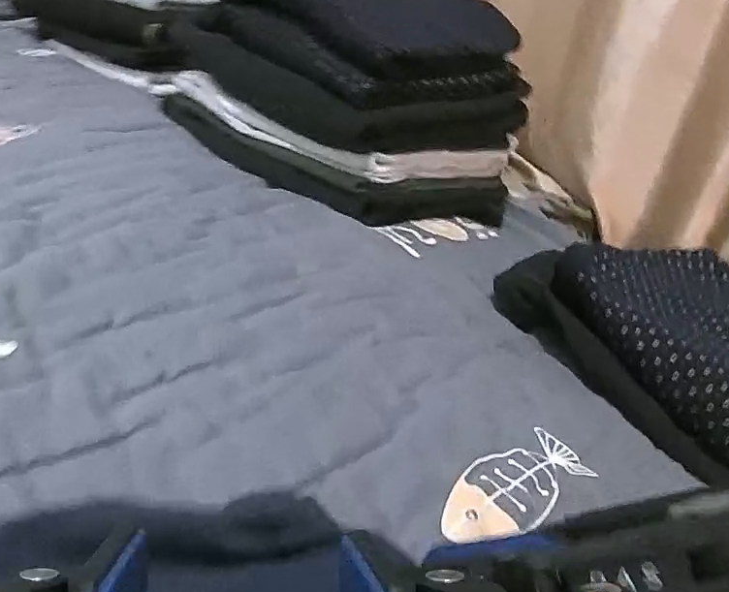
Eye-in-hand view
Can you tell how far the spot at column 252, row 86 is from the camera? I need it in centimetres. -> Looks like 74.3 cm.
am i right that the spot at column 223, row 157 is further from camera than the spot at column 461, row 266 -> yes
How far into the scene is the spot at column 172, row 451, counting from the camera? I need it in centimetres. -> Somewhere near 36.5 cm.
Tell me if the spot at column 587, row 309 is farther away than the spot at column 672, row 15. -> no
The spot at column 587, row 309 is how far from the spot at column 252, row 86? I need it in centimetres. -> About 41.5 cm apart.
